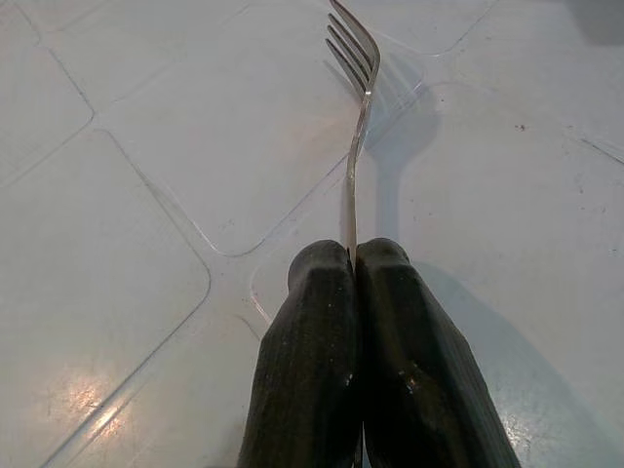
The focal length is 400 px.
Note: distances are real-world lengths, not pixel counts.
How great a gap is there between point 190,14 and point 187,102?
6.9 centimetres

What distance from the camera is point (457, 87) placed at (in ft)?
0.454

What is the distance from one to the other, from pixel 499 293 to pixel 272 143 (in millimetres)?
87

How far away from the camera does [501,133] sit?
12.5 cm

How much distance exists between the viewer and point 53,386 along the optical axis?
10.7cm

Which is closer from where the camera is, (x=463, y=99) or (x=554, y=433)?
(x=554, y=433)

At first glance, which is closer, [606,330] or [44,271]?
[606,330]

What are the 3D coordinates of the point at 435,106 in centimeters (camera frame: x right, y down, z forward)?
(4.4, -4.2, 13.5)

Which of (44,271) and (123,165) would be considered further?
(123,165)

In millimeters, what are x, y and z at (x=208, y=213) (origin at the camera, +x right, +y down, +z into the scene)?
(-33, -5, 129)

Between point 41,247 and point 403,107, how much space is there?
5.22 inches

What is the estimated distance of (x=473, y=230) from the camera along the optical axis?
0.110 m

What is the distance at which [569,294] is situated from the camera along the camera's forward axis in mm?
97

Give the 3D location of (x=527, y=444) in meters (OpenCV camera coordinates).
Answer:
(0.046, 0.045, 0.082)

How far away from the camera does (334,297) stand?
69 millimetres

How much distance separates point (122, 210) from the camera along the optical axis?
0.136 meters

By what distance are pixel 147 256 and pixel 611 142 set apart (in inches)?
5.72

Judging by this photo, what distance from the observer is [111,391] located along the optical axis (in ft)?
0.339

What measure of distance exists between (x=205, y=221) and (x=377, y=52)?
9.4cm

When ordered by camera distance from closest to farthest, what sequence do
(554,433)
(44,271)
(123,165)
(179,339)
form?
(554,433) → (179,339) → (44,271) → (123,165)

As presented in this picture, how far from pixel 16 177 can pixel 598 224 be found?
0.201 meters

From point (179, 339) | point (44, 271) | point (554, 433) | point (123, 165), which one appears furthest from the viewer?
point (123, 165)

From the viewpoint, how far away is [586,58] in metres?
0.135
